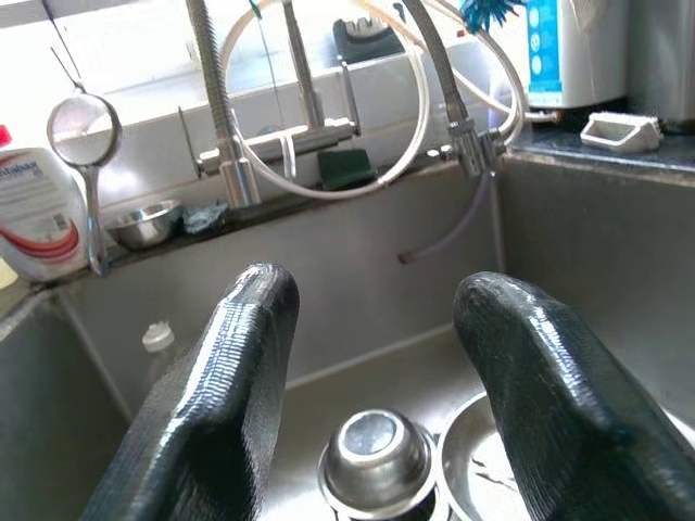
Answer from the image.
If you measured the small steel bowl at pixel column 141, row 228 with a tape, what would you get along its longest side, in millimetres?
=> 75 mm.
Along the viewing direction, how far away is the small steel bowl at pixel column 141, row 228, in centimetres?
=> 46.1 cm.
